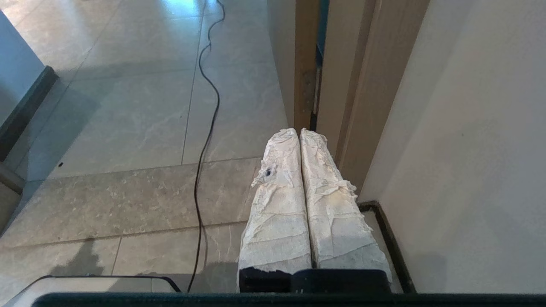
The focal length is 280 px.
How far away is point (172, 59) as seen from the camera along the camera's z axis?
1438 millimetres

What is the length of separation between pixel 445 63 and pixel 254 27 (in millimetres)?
1369

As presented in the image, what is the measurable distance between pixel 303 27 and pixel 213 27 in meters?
1.173

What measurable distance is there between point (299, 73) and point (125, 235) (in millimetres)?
690

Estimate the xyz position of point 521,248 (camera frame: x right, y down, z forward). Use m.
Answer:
(0.365, 0.140, 0.399)

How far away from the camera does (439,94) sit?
51.5 centimetres

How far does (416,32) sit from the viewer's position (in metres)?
0.424

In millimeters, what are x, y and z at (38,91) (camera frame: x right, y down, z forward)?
(-1058, -279, 1234)

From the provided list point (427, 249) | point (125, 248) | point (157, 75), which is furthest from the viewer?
point (157, 75)

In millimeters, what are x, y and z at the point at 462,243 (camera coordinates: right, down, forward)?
(357, 170, 512)

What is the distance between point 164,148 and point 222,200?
0.331m

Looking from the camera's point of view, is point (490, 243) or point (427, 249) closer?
point (490, 243)

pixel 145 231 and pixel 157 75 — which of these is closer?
pixel 145 231

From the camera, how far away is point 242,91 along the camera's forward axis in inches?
48.83

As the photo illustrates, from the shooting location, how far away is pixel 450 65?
18.87 inches

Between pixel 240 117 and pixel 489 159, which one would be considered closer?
pixel 489 159

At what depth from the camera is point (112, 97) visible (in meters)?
1.245

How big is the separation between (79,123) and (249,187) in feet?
2.607

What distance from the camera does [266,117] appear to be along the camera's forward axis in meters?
1.128

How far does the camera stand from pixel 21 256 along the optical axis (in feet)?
2.556

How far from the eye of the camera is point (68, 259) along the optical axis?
77.0 centimetres

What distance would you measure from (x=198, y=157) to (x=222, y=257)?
387mm

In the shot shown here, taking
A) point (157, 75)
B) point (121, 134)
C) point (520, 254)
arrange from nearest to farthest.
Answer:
point (520, 254)
point (121, 134)
point (157, 75)
